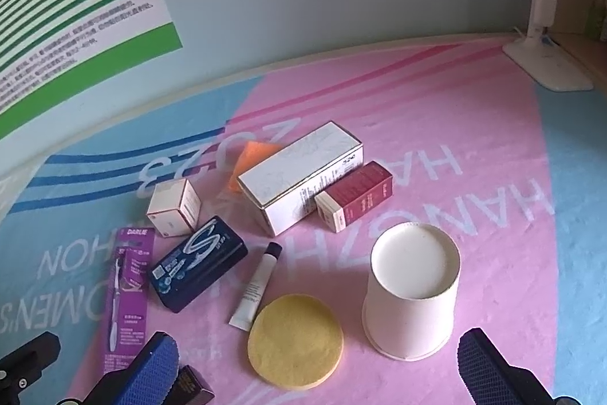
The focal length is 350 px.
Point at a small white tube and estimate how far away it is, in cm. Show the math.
Position in the image: (257, 285)
Endpoints: (237, 328), (278, 244)
Size in the image = sqrt((278 - 237)^2 + (328 - 244)^2) = 93 px
Actual size ≈ 8.1 cm
Distance = focal length * actual size / size in the image = 350 * 8.1 / 93 = 30.5 cm
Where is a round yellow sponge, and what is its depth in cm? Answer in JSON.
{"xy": [296, 341], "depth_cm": 25.9}
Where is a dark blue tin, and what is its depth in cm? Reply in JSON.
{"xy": [198, 261], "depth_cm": 30.3}
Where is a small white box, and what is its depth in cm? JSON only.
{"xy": [174, 207], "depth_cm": 31.9}
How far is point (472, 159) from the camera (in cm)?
34.5
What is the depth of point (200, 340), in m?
0.281
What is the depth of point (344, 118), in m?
0.415
